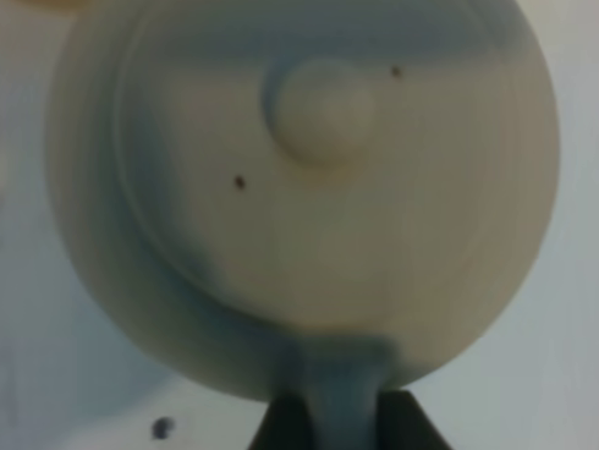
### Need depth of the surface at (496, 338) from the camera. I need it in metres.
Around 0.352 metres.

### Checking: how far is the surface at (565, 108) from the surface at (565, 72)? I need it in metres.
Around 0.017 metres.

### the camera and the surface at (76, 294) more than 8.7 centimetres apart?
Yes.

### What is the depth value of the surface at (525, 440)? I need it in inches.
Around 15.5 inches.

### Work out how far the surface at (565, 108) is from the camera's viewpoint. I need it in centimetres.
Around 34.7 centimetres.

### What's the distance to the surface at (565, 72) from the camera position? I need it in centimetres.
Around 33.9 centimetres.

